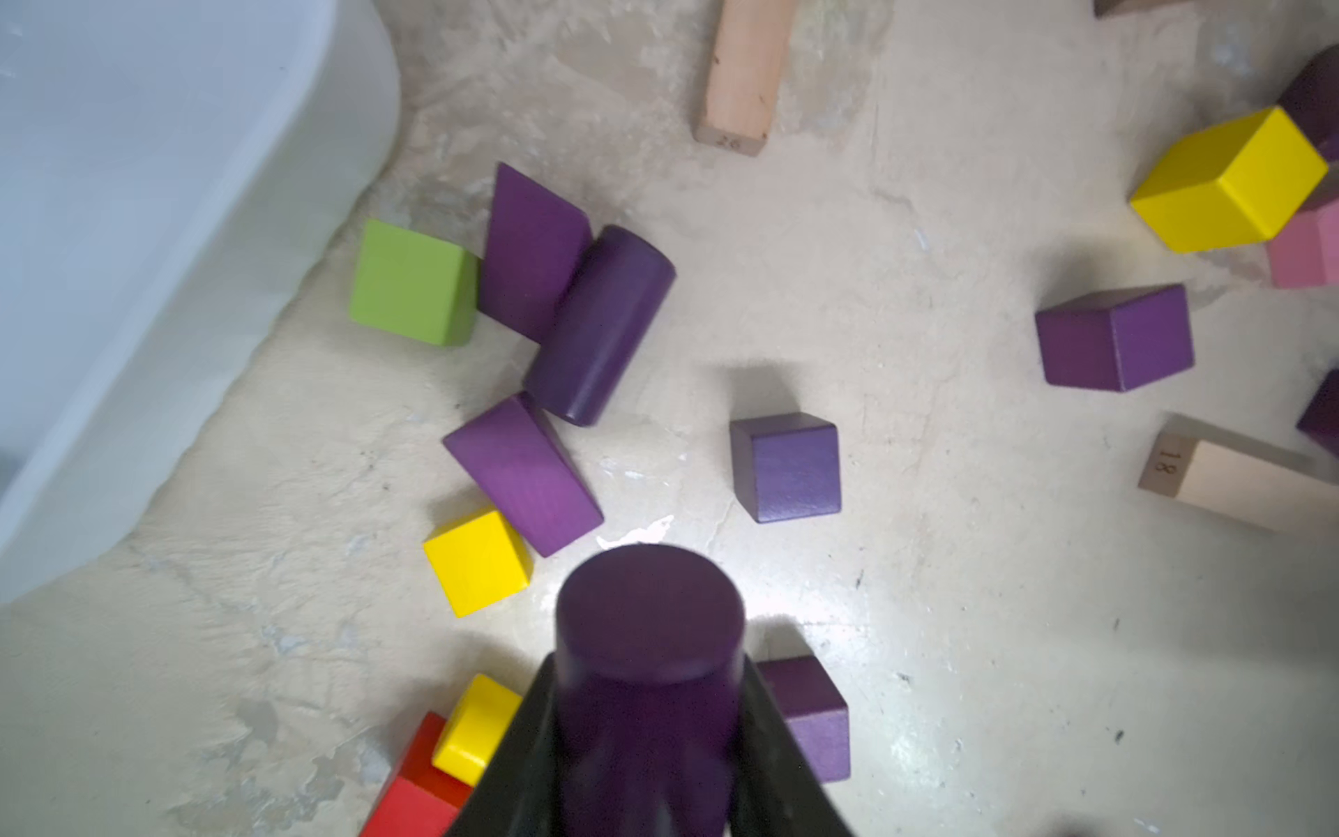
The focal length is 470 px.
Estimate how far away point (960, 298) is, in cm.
18.7
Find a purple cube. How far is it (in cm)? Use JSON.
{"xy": [1118, 335], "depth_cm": 16.2}
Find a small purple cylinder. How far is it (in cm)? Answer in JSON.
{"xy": [648, 658], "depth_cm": 6.3}
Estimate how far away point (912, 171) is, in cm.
18.0
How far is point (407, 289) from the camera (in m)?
0.144
